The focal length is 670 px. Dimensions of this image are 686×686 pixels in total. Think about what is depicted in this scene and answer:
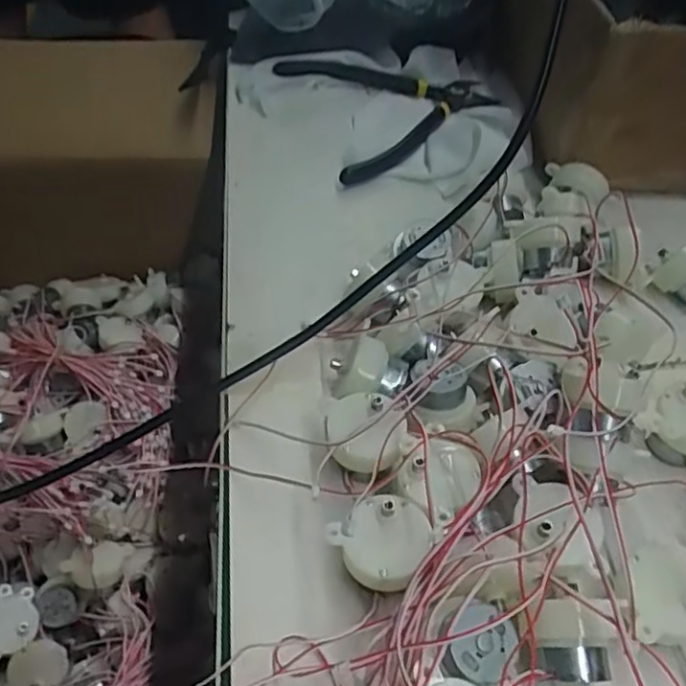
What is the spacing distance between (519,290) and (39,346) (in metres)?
0.376

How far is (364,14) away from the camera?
474 millimetres

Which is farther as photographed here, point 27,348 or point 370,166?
point 27,348

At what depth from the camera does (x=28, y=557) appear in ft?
1.534

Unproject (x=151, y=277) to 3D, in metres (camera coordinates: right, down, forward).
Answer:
(-0.169, -0.058, 0.593)

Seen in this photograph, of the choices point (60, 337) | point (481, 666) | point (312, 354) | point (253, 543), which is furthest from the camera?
point (60, 337)

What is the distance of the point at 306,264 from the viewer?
432mm

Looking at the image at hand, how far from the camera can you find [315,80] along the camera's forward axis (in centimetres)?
49.0

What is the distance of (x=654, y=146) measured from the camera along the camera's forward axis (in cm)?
38.9

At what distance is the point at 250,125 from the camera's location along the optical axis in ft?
1.593

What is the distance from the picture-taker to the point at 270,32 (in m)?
0.484

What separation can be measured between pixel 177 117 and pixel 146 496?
335mm

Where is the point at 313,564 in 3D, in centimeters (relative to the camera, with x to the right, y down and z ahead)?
(-1.1, 8.7, 26.3)

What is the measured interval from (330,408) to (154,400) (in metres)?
0.244

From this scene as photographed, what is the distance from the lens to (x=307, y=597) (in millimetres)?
258

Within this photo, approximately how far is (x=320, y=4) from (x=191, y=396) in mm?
285

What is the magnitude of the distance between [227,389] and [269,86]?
0.920ft

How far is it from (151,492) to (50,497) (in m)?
0.066

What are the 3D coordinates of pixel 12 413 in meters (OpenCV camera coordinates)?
(-0.241, 0.051, 0.489)

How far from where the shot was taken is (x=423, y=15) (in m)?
0.468

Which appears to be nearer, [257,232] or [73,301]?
[257,232]

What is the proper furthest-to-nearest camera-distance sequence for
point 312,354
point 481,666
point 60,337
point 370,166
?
point 60,337
point 370,166
point 312,354
point 481,666

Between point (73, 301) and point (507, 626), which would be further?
point (73, 301)
